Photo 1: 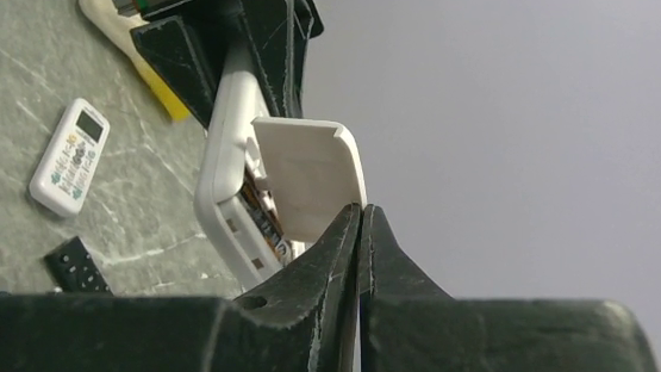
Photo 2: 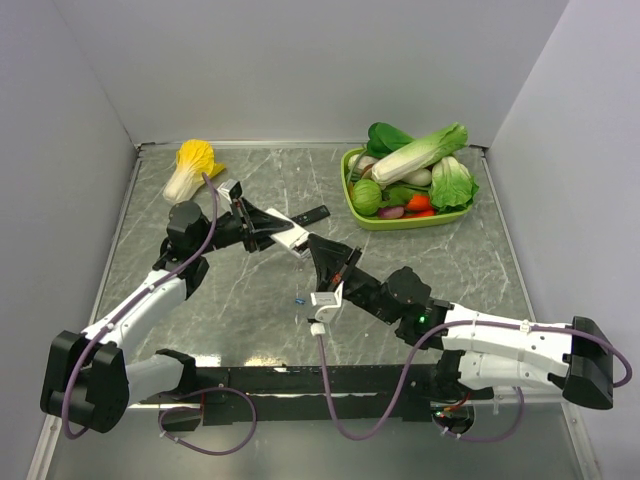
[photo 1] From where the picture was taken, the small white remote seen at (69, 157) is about forty-five centimetres away.
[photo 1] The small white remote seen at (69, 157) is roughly five centimetres across.
